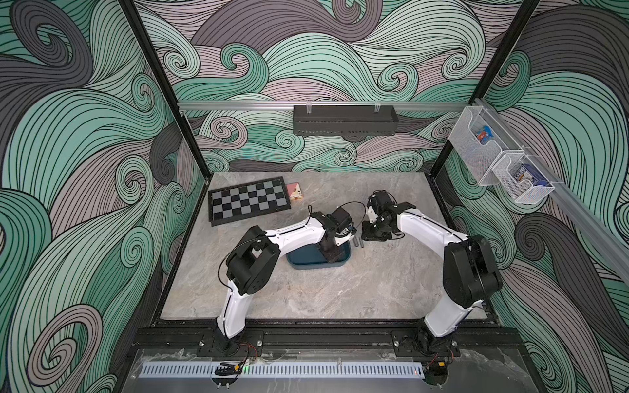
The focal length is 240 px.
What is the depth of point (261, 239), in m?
0.544
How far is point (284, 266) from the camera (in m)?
0.924
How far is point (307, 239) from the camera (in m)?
0.618
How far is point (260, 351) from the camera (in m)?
0.731
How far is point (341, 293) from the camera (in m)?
0.854
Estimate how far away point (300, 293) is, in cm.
85.3
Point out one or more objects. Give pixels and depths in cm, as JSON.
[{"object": "white slotted cable duct", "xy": [403, 369], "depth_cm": 71.0}]
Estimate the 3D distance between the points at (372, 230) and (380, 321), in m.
0.315
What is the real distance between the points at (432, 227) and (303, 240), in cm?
31.1
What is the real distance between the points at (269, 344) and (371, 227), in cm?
50.4
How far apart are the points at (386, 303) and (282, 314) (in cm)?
36.1
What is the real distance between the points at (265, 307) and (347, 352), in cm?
30.0
